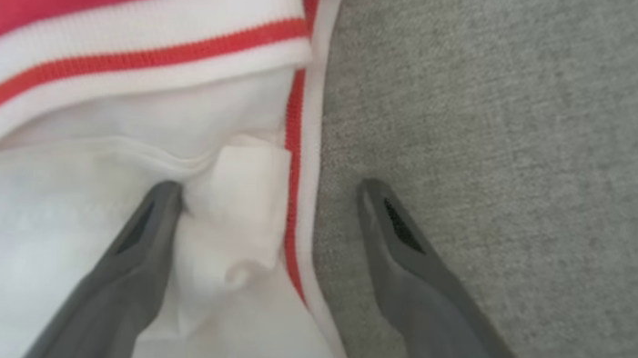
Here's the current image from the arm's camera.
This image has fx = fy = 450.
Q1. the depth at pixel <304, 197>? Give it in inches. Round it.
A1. 4 inches.

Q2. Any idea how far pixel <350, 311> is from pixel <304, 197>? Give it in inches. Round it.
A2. 1 inch.

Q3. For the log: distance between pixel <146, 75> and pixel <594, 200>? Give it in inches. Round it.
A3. 3 inches.

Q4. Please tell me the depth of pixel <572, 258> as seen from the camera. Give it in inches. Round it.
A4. 4 inches.

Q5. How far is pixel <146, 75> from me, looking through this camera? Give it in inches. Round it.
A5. 3 inches.

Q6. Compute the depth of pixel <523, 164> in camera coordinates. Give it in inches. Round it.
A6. 4 inches.

